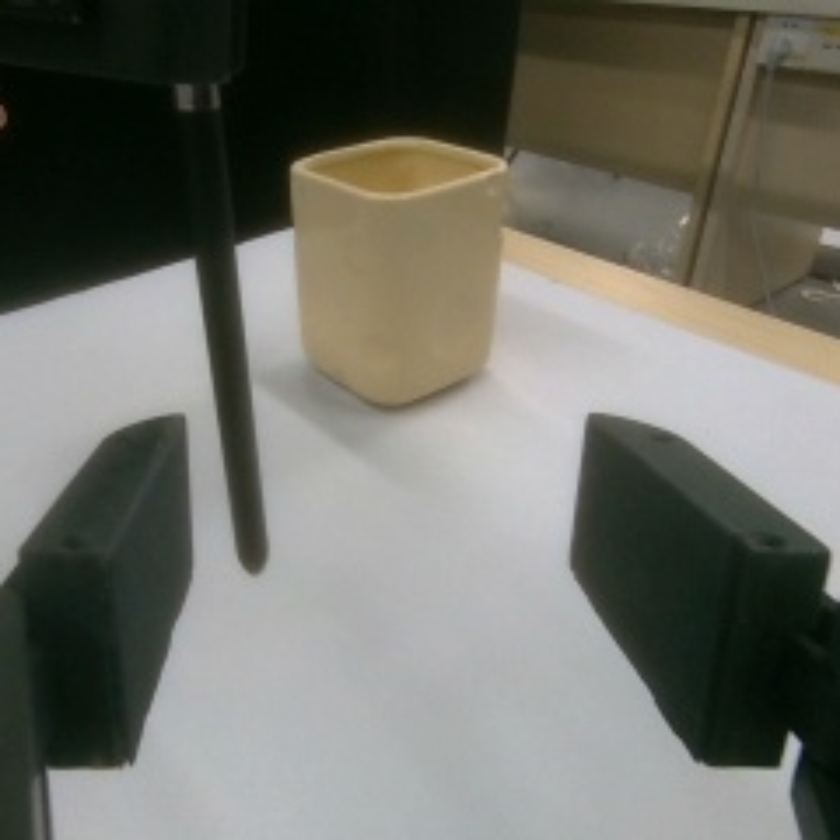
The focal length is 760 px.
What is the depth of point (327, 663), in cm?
24.6
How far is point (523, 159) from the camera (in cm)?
255.0
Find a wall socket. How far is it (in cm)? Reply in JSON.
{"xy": [817, 43], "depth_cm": 126.0}
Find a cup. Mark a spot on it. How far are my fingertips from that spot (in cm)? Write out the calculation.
Where the fingertips would meet: pixel (373, 465), depth ~ 11.2 cm
Cup: pixel (393, 201), depth ~ 31.0 cm
Forward = object depth - fingertip depth = 31.0 - 11.2 = 19.8 cm
Right of the fingertips ~ 2.4 cm
Down from the fingertips ~ -9.6 cm
Total distance = sqrt(forward**2 + right**2 + down**2) = sqrt(19.8**2 + 2.4**2 + (-9.6)**2) = 22.1 cm
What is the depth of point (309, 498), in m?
0.314
